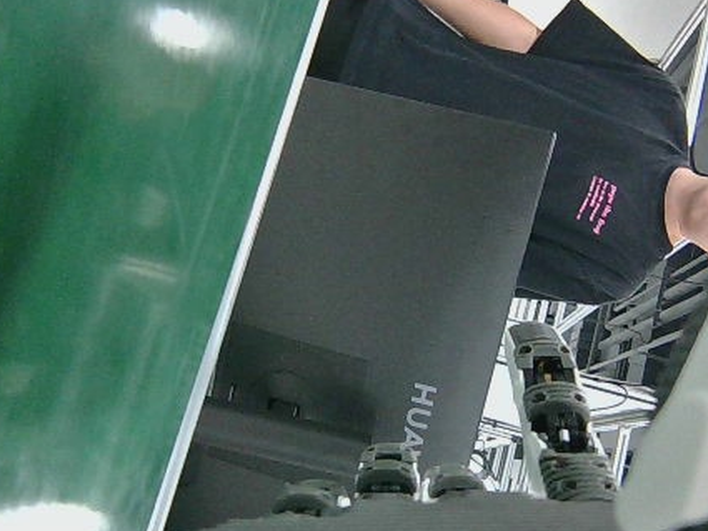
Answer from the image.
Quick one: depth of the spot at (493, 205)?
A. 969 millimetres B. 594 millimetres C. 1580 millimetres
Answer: B. 594 millimetres
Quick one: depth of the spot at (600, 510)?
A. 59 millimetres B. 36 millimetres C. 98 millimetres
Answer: C. 98 millimetres
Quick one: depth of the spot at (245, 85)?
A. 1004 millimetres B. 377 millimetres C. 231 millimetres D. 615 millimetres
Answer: C. 231 millimetres
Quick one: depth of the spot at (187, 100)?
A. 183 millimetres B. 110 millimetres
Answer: A. 183 millimetres
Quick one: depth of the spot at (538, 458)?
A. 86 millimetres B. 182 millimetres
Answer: B. 182 millimetres
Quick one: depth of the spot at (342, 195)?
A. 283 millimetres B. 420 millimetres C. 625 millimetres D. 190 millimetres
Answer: C. 625 millimetres
